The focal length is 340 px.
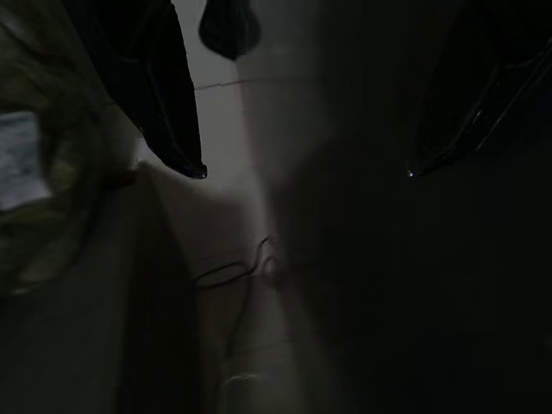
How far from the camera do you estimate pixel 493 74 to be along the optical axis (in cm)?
6.9

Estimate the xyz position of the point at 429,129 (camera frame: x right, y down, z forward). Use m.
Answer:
(0.044, -0.024, 0.099)

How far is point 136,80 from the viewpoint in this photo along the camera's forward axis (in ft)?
0.24

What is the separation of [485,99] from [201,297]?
2.620 ft

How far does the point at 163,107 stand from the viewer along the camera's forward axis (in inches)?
3.07

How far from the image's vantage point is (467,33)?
0.252 feet

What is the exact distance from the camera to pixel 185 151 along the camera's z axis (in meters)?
0.09

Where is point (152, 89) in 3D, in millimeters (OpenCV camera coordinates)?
(-27, -27, 74)

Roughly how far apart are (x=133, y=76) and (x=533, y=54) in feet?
0.27

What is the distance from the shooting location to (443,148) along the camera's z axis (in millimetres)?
94

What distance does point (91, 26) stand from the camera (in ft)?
0.21

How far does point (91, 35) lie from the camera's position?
0.215 feet

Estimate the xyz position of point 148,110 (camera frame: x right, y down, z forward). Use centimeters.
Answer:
(-3.0, -2.4, 7.9)

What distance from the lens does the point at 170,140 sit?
0.09m
